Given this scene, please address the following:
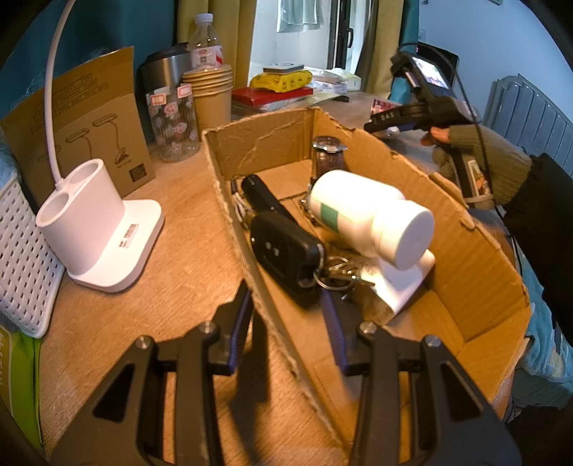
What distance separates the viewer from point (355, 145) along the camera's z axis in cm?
17.7

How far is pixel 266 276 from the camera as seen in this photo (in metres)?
0.151

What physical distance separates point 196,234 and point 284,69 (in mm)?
385

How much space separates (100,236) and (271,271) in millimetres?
155

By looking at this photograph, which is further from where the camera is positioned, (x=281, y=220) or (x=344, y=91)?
(x=344, y=91)

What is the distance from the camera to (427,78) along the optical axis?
16.7 centimetres

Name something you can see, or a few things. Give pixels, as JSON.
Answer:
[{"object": "cardboard box", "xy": [272, 323]}]

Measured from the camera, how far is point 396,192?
0.356 ft

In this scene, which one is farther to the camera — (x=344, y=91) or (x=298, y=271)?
(x=344, y=91)

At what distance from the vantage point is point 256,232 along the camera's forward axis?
14.7 cm

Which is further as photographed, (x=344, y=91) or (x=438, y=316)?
(x=344, y=91)

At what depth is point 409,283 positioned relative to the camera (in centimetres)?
11.6

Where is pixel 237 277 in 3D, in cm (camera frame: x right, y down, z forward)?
(-3.4, 3.4, 15.5)

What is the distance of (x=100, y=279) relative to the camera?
128mm

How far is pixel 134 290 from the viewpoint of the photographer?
139 millimetres

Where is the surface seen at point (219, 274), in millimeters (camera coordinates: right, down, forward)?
(-49, 32, 156)

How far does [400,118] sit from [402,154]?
99mm

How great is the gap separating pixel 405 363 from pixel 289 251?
0.082 meters
